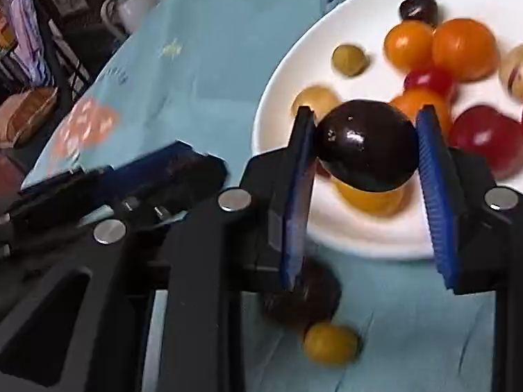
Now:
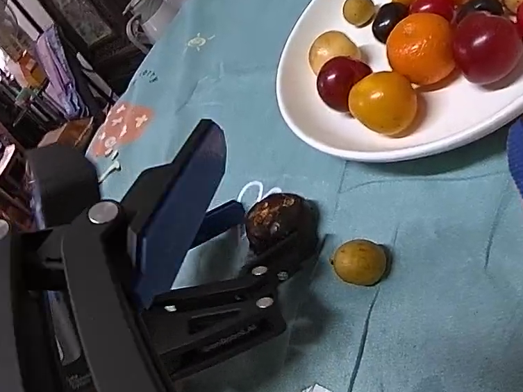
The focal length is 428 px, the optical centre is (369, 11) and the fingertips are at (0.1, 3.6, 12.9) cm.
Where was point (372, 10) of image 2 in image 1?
[363, 61]
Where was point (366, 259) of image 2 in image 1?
[335, 342]
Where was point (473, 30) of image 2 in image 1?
[476, 125]
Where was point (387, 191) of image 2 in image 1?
[365, 274]
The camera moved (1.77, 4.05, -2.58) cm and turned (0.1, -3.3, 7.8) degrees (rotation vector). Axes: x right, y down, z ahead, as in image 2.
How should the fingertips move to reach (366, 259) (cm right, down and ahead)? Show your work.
Match in image 1: (335, 342)
Lens distortion: too large to triangulate
Depth ≈ 18.3 cm
Right of the camera ≈ -0.2 cm
Down from the camera ≈ 12.1 cm
From the fingertips = (right, down, depth) - fingertips = (-0.2, 12.1, 18.3) - (0.1, 3.6, 12.9) = (-0.3, 8.5, 5.4) cm
Between the fingers? no
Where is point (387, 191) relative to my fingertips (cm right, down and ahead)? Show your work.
Match in image 1: (365, 274)
Lens distortion: too large to triangulate
Depth ≈ 23.0 cm
Right of the camera ≈ 1.1 cm
Down from the camera ≈ 10.3 cm
From the fingertips = (right, down, depth) - fingertips = (1.1, 10.3, 23.0) - (0.1, 3.6, 12.9) = (1.0, 6.7, 10.1) cm
Between the fingers? no
